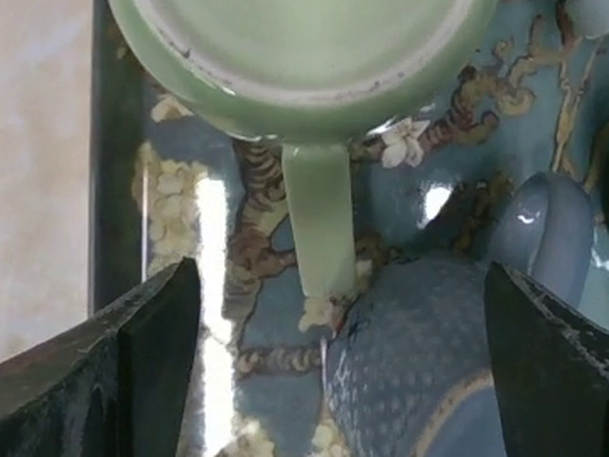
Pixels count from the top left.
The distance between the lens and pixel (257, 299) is 232 mm.
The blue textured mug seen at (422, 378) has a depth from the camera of 162 mm.
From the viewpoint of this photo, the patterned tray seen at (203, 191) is 228 mm away.
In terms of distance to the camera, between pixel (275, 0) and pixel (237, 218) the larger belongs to pixel (237, 218).
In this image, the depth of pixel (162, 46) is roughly 137 mm.
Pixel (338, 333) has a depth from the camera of 233 mm.
